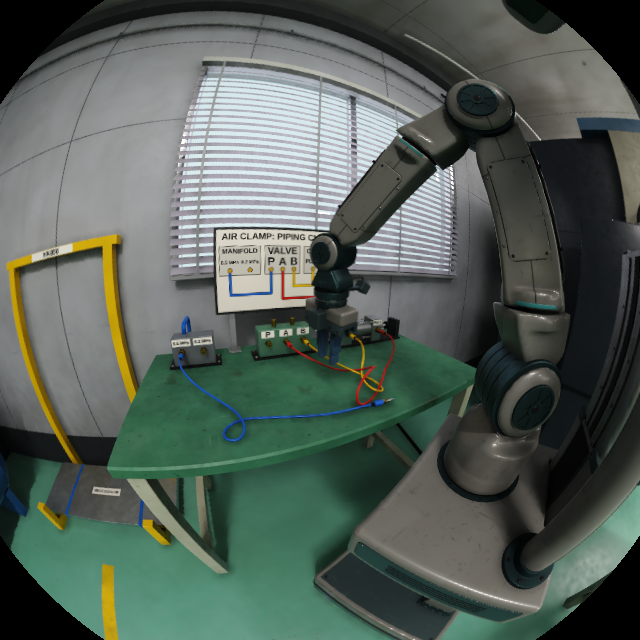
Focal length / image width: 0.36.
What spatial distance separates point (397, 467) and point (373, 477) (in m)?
0.173

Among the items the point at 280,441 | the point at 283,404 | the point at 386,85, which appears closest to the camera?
the point at 280,441

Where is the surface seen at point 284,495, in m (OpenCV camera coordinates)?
(-0.187, 0.925, 0.973)

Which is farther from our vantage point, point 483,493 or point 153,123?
point 153,123

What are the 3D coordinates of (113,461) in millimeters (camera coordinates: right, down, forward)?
(-407, 279, 266)

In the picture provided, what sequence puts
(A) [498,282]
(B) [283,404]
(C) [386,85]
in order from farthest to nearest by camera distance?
(A) [498,282] → (C) [386,85] → (B) [283,404]

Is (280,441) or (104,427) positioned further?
(104,427)

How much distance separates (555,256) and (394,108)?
62.14 inches

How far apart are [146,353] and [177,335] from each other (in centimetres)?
38.0

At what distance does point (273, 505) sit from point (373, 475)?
1.925 feet

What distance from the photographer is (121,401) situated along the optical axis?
836 mm

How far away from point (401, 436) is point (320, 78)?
2.298 meters

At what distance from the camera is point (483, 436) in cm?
23.9

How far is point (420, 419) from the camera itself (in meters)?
1.599

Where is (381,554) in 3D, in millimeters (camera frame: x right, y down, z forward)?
(75, 286, 173)

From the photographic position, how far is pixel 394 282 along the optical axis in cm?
135.0

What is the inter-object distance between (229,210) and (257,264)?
0.956 feet

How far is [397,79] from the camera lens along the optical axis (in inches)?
38.51

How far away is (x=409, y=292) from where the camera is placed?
1.424m

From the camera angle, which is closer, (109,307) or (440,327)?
(109,307)

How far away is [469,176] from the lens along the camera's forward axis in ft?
4.818

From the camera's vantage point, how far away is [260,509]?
86.8cm

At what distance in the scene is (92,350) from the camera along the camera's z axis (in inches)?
28.63
